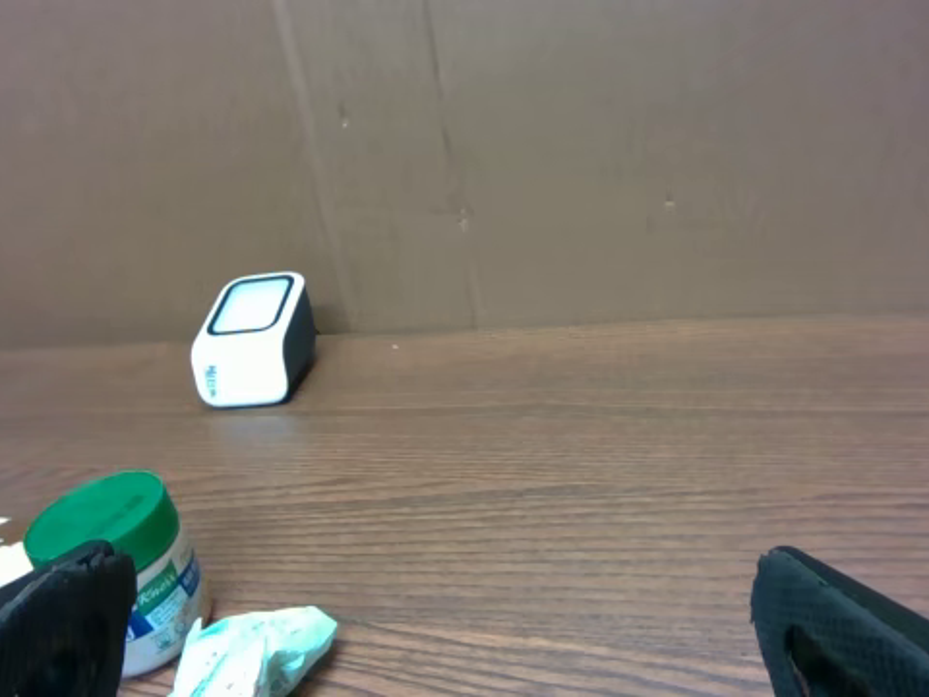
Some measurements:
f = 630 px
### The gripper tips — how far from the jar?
27.8 cm.

